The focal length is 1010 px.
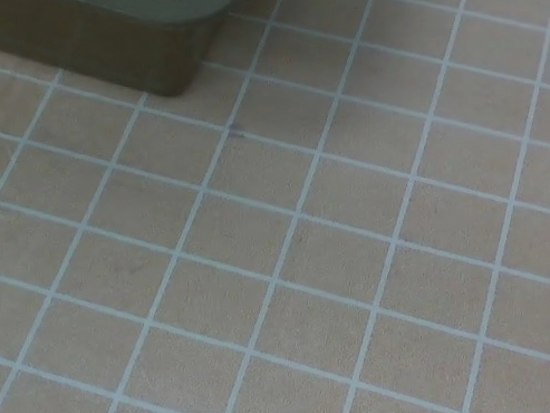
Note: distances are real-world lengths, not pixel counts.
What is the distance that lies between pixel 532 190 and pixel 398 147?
0.219 feet

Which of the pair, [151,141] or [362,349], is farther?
[151,141]

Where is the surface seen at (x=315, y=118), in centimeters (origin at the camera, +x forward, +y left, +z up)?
(52.4, -2.0, 4.4)

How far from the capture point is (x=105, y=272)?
0.464 metres

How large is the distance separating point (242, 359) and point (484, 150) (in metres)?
0.169

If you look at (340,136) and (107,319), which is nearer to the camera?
(107,319)

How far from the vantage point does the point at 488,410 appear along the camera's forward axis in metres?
0.438

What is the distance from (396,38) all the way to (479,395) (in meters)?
0.209

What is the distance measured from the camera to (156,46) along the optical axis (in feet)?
1.557

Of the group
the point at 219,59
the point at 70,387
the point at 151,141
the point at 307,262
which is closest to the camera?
the point at 70,387

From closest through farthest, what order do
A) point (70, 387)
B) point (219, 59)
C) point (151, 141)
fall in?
point (70, 387)
point (151, 141)
point (219, 59)

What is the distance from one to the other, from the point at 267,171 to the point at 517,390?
156 millimetres

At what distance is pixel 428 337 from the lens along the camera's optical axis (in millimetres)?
456

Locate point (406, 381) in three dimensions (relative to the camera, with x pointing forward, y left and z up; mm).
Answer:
(443, -57, -76)

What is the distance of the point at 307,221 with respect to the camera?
48.8 centimetres

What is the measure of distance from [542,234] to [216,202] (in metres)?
0.154

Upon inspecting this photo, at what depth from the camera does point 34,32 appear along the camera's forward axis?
0.501m

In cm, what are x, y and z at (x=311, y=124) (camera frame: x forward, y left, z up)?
(52.2, -1.8, 4.1)

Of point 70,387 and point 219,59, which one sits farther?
point 219,59

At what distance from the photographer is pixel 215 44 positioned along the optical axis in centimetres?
55.0

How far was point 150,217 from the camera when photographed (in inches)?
19.02

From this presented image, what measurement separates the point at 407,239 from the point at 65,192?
0.166 m

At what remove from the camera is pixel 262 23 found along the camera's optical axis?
561 mm
